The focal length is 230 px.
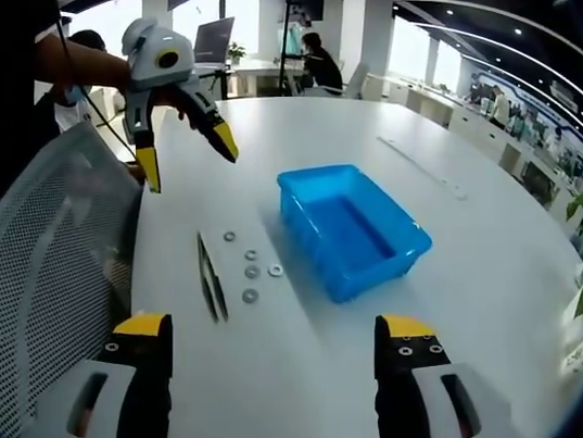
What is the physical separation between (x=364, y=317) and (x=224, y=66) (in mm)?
981

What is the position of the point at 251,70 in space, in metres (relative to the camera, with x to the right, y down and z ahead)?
(-0.391, -1.526, 1.977)

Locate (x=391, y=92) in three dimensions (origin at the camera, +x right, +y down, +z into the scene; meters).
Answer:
(1.541, -1.883, 2.867)

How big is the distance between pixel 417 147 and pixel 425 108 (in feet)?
9.646

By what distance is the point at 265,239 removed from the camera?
0.270 meters

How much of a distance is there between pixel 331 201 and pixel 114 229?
311 mm

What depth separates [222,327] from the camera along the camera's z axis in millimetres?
183

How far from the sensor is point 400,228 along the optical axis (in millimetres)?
253

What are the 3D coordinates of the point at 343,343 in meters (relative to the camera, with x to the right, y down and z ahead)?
(0.048, 0.112, 0.182)

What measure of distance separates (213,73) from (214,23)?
0.302 meters

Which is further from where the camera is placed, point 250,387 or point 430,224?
point 430,224

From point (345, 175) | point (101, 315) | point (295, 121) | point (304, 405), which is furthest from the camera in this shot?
point (295, 121)

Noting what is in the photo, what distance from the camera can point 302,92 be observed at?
7.224 ft

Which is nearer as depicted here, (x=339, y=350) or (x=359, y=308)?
(x=339, y=350)

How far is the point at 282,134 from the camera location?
1.712ft

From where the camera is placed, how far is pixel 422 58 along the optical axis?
3372mm

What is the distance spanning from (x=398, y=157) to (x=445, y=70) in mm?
5378

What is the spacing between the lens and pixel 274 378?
15.4cm

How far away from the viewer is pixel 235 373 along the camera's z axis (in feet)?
0.503

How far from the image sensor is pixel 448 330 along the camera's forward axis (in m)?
0.188

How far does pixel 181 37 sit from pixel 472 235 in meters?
0.504

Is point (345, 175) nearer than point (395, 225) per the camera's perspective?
No

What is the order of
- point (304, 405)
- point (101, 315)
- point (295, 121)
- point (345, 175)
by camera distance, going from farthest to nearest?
1. point (295, 121)
2. point (345, 175)
3. point (101, 315)
4. point (304, 405)
